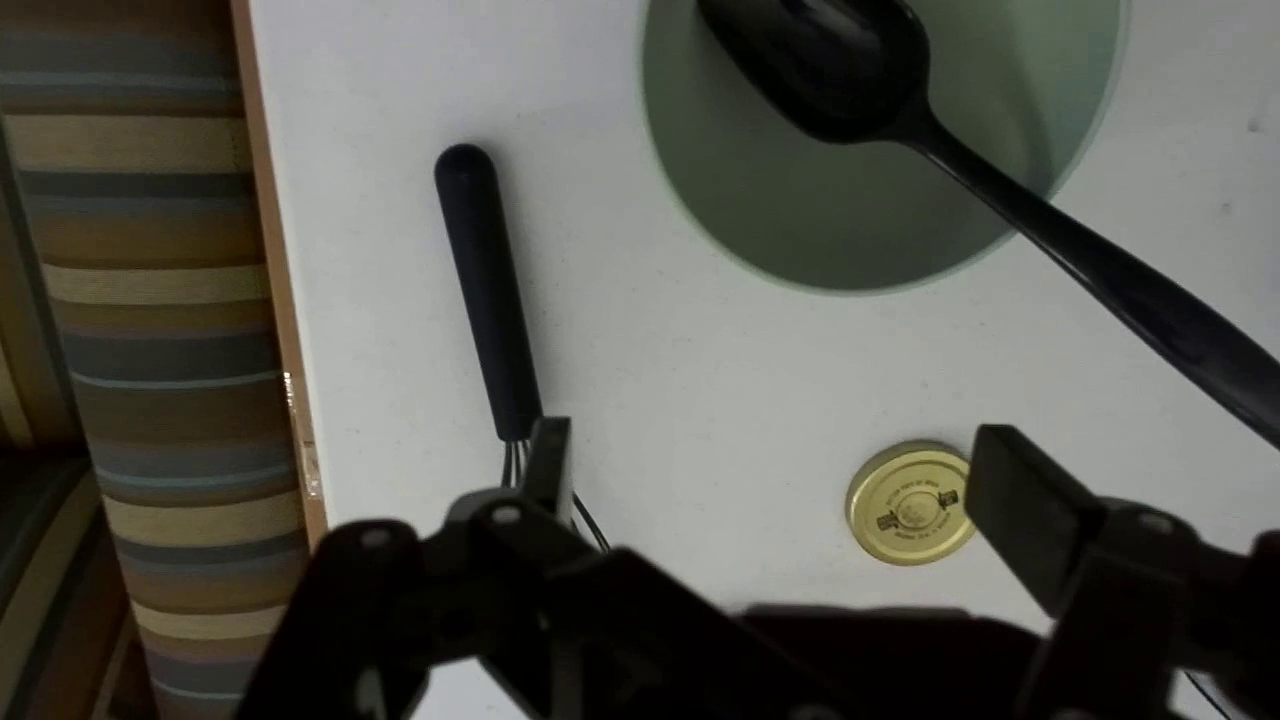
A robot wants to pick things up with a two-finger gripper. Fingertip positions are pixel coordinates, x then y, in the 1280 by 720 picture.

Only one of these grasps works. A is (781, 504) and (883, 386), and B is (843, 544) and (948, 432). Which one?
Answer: B

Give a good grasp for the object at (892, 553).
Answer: [[834, 543], [970, 464]]

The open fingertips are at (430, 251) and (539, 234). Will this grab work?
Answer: Yes

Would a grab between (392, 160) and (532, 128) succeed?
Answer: No

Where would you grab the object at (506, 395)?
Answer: [[444, 300], [547, 285]]

